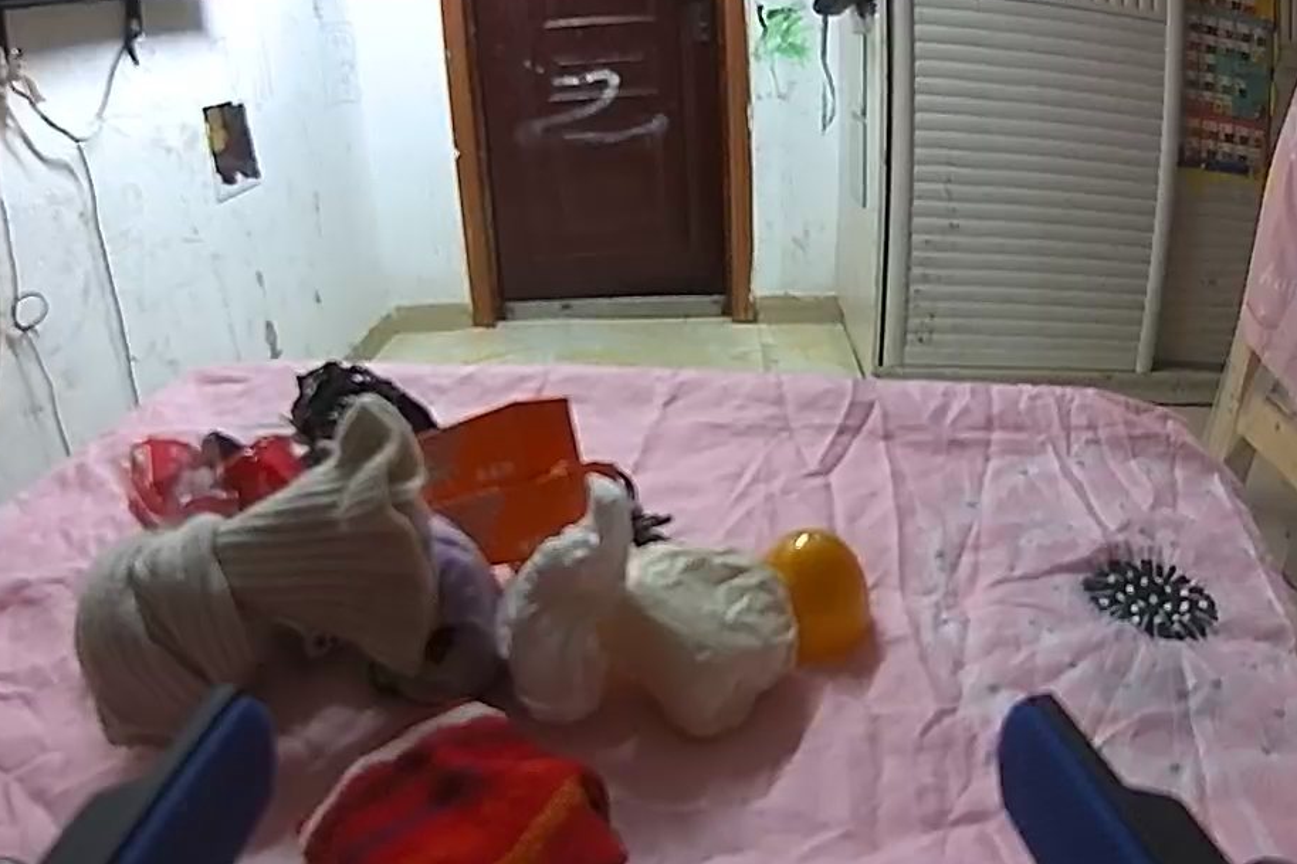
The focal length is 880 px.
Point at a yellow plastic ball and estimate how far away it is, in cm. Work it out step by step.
Position in the image: (828, 586)
Opposite edges: (803, 531), (844, 656)
Apparent span = √((844 - 803)² + (656 - 531)²) = 132 px
True span ≈ 4.2 cm
Distance = focal length · true span / apparent span = 880 · 4.2 / 132 = 28.0 cm
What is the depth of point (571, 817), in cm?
18.2
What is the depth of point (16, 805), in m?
0.202
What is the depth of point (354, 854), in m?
0.176
